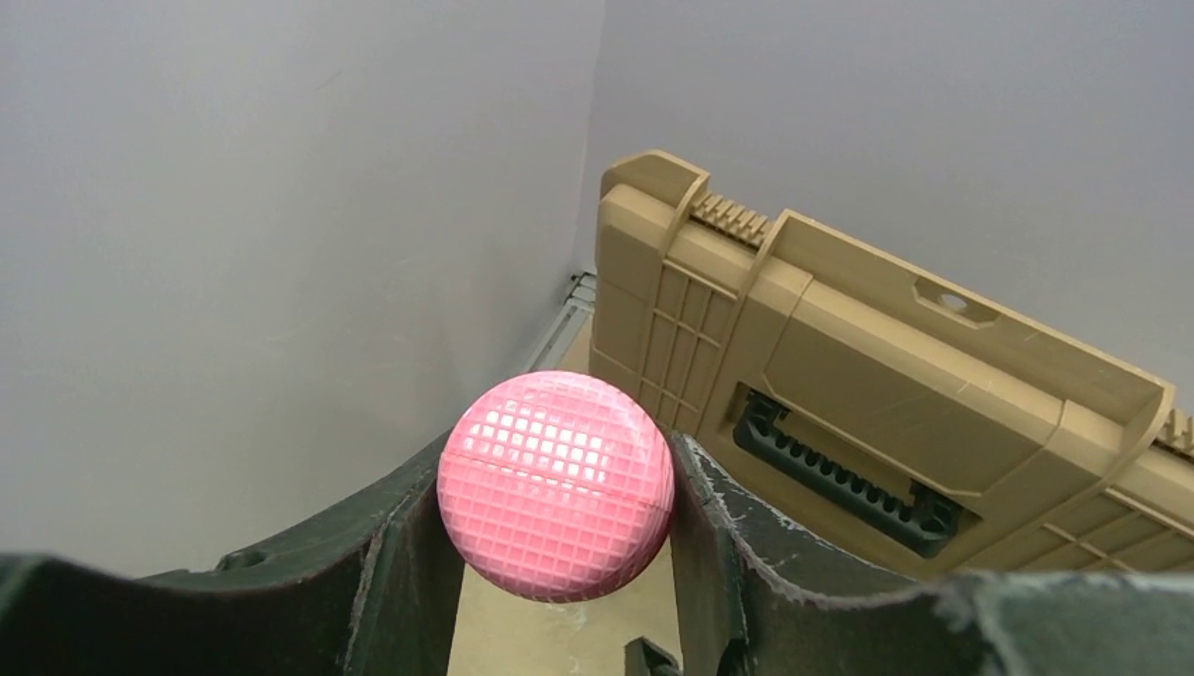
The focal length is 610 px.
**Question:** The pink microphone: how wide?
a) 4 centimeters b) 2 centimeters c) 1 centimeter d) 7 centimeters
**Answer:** a

